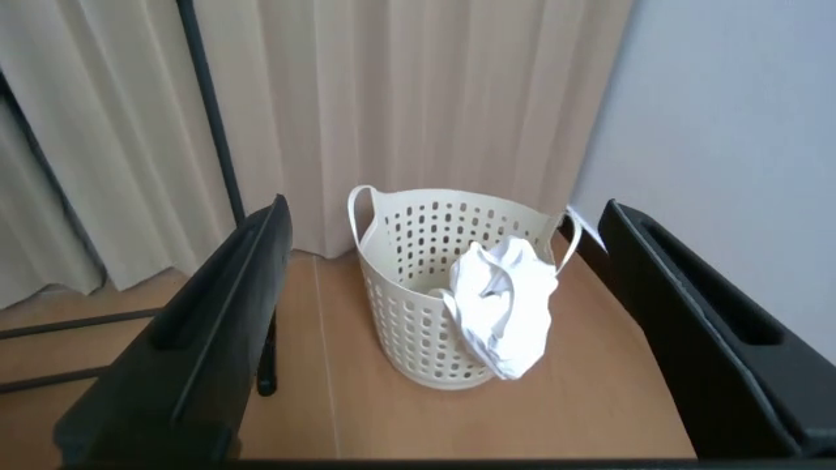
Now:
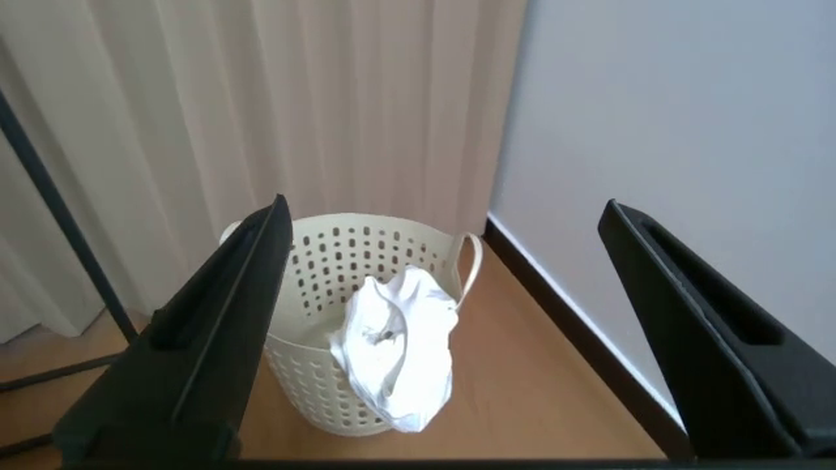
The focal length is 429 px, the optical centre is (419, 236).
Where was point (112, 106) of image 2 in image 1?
[259, 81]
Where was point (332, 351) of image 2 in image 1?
[445, 300]
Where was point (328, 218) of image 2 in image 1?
[429, 192]
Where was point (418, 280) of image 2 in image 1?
[521, 248]
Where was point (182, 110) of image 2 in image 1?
[317, 87]
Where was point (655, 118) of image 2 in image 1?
[760, 115]
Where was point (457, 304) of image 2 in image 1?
[558, 271]
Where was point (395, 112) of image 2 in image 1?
[495, 102]
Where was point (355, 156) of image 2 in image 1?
[454, 140]
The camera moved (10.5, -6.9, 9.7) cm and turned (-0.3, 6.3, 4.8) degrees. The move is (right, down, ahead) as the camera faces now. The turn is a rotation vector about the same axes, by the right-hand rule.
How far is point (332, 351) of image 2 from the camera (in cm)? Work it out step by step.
Same point in image 1: (445, 300)
Lens distortion: small
With the camera's turn undone = (445, 300) rotated by (0.3, -6.3, -4.8) degrees = (403, 297)
Disparity in x = 403 − 332 = 71 px
Pixels from centre = 403 − 419 = -16 px
Depth = (focal length × move right − pixels from centre × move ahead) / disparity = (429 × 10.5 − (-16) × 9.7) / 71 = (4504.5 − (-155.2)) / 71 = 4659.7 / 71 = 65.6 cm
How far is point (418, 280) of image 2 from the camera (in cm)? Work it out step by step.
Same point in image 1: (521, 248)
Lens distortion: small
With the camera's turn undone = (521, 248) rotated by (0.3, -6.3, -4.8) degrees = (473, 239)
Disparity in x = 473 − 418 = 55 px
Pixels from centre = 473 − 419 = 54 px
Depth = (focal length × move right − pixels from centre × move ahead) / disparity = (429 × 10.5 − 54 × 9.7) / 55 = (4504.5 − 523.8) / 55 = 3980.7 / 55 = 72.4 cm
